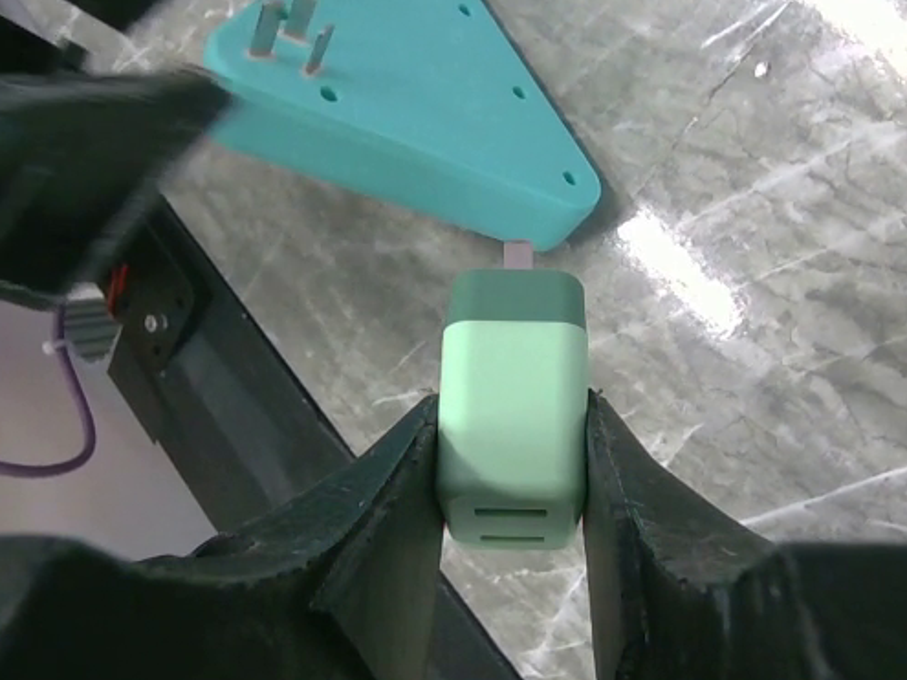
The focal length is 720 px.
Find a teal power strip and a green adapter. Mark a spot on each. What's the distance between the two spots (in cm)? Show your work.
Teal power strip: at (389, 88), depth ≈ 23.6 cm
Green adapter: at (515, 371), depth ≈ 12.6 cm
Difference across the image ≈ 9.6 cm
Depth difference = 23.6 - 12.6 = 11.0 cm
Total distance = sqrt(difference across the image^2 + depth difference^2) = sqrt(9.6^2 + 11.0^2) = 14.6 cm
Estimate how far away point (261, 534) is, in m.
0.077
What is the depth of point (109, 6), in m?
0.230
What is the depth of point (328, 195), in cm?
35.6
